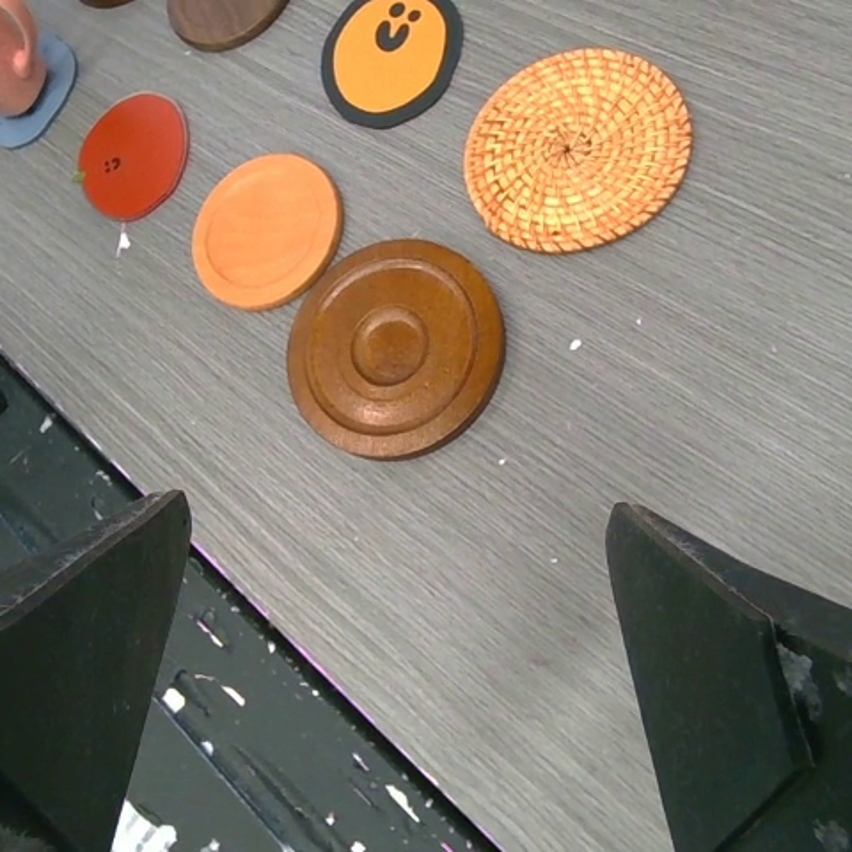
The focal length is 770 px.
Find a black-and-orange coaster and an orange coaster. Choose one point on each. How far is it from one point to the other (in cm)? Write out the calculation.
Black-and-orange coaster: at (393, 48), depth ≈ 41.7 cm
Orange coaster: at (267, 229), depth ≈ 41.5 cm
Gap in the image plane ≈ 12.1 cm
Depth gap = 41.7 − 41.5 = 0.2 cm
Straight-line distance = √(gap in the image plane² + depth gap²) = √(12.1² + 0.2²) = 12.1 cm
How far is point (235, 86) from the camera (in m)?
0.453
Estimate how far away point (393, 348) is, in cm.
37.0
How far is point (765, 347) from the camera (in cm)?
31.9
